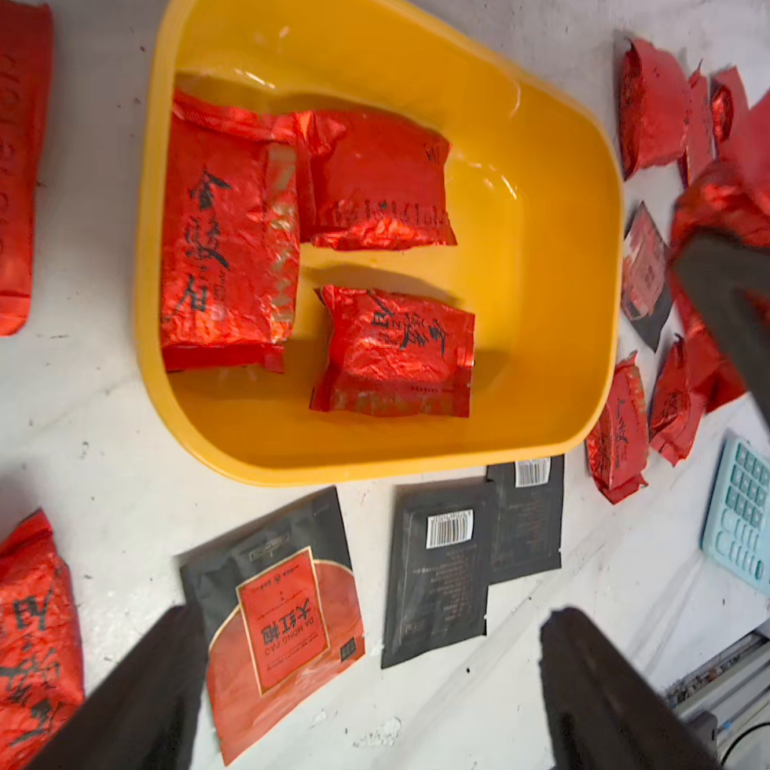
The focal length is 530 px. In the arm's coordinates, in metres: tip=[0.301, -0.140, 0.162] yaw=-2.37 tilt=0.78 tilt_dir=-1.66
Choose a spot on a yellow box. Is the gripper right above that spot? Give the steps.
Yellow box: at (280, 34)
Going straight down, the gripper lands at: (161, 476)
Error right in the image ≈ 0.035 m
Error up in the image ≈ 0.160 m
Image right, in the arm's axes = (cos(yaw), sin(yaw)) = (cos(-2.37), sin(-2.37)) = (-0.717, -0.697)
Image up, in the arm's axes = (-sin(yaw), cos(yaw)) = (0.697, -0.717)
Move = error right × image right + error up × image up = 0.035 × (-0.717, -0.697) + 0.160 × (0.697, -0.717) = (0.086, -0.139) m
Target = tip + move = (0.301, -0.140) + (0.086, -0.139) = (0.387, -0.279) m
Distance to move = √(0.086² + (-0.139)²) = 0.163 m
Lined up (within 0.02 m)? 0.163 ≥ 0.02, so no
